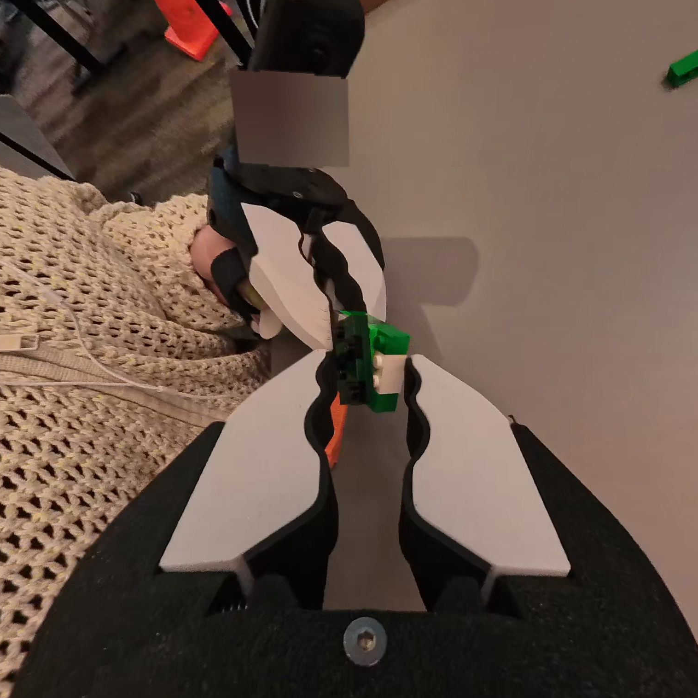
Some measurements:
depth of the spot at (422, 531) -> 6.5 cm, roughly.
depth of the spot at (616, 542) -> 6.0 cm, roughly.
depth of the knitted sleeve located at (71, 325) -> 21.0 cm, roughly.
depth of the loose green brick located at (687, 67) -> 21.4 cm, roughly.
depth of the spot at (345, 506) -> 23.9 cm, roughly.
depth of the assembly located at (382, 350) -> 13.9 cm, roughly.
